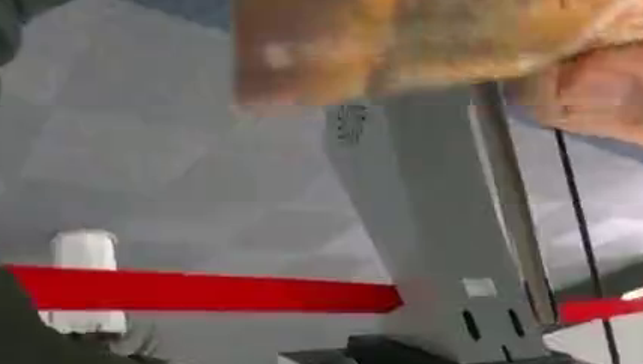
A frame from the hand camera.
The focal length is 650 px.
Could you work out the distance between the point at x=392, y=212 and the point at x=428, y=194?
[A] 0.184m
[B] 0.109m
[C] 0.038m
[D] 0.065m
D

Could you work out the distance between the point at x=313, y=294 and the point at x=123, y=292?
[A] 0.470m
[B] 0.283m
B

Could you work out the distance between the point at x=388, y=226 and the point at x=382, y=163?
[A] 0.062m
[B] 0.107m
B

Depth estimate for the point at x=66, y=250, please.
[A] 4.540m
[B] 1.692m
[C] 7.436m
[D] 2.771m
D

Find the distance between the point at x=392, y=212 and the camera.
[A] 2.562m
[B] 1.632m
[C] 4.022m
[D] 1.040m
D

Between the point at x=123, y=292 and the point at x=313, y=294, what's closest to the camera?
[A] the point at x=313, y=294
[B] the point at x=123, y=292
B

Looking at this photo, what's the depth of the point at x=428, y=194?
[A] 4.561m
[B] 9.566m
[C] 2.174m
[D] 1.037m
D

